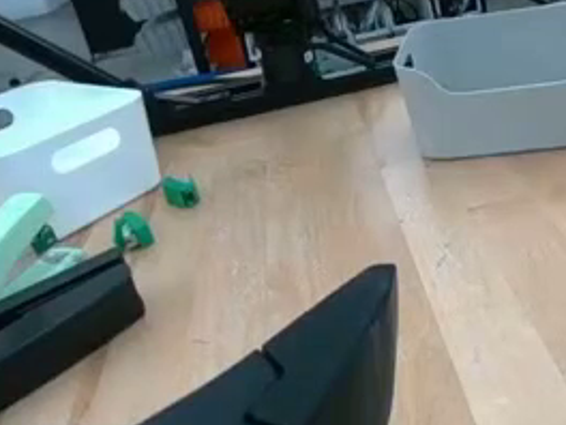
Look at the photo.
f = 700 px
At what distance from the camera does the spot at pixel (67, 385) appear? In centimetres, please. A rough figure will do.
42 cm.
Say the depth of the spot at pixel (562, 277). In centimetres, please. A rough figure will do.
37 cm.
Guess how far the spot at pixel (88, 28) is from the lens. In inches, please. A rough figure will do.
181 in.
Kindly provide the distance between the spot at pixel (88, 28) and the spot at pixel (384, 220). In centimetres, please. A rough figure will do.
446 cm.
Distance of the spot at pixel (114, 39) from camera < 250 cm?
No.
